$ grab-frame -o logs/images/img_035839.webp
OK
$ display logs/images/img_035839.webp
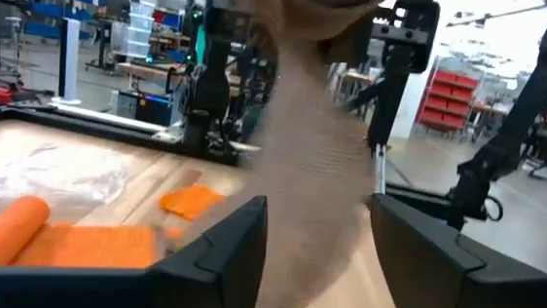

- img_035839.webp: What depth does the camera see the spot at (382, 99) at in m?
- 0.60 m
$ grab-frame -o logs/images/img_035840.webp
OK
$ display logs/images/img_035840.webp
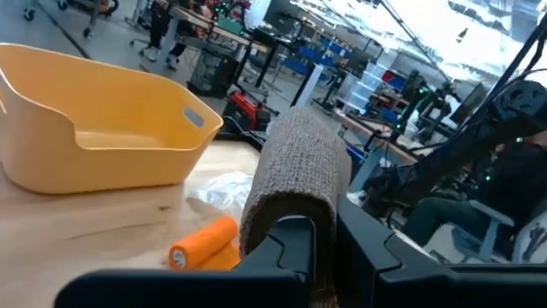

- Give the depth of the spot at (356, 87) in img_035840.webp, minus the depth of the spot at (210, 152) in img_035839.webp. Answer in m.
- 3.31 m
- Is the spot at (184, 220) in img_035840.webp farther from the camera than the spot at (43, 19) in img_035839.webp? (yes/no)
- No
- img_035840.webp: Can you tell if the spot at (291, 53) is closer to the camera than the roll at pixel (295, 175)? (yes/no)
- No
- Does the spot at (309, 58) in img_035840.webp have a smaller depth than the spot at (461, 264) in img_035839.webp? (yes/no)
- No
